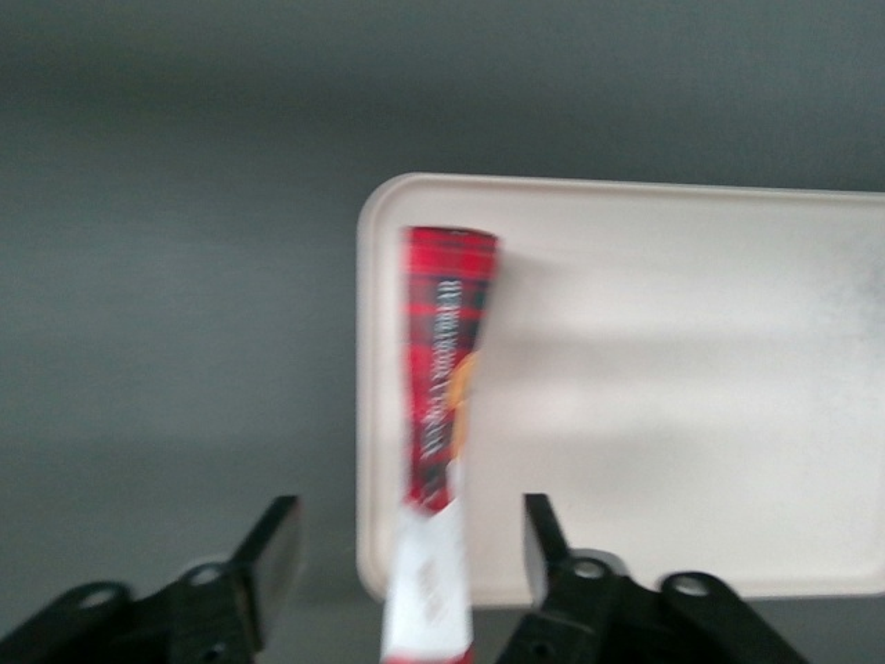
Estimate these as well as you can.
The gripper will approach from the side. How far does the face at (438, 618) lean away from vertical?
83°.
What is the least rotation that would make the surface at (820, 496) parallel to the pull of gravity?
89°.
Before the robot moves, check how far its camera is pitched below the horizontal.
83°.
